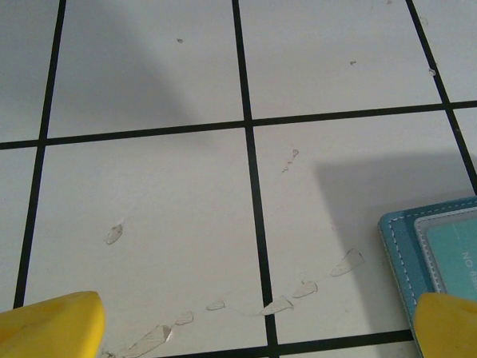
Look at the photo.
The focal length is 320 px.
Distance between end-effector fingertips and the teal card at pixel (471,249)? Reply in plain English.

Distance from the claw tips to the teal card at pixel (471,249) is estimated at 91 mm.

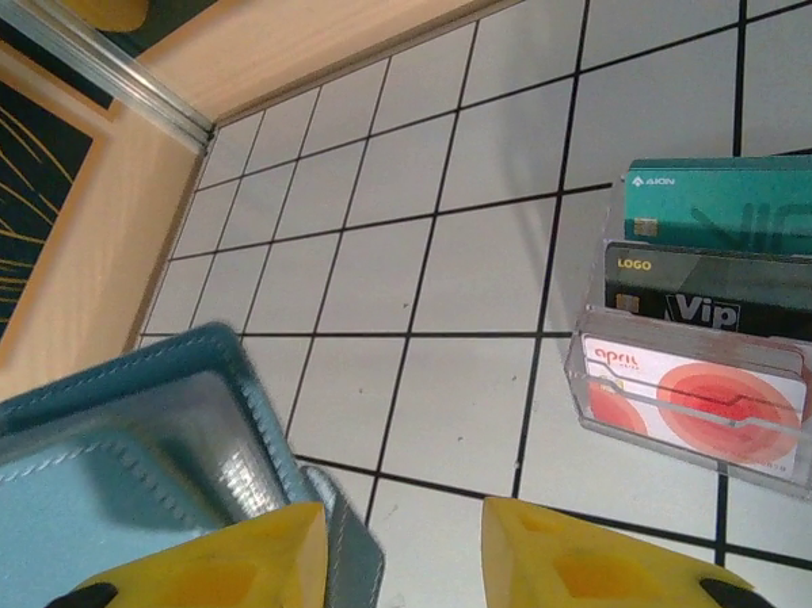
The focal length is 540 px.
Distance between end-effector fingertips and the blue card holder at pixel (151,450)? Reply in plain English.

Distance from the claw tips to the blue card holder at pixel (151,450) is estimated at 44 mm.

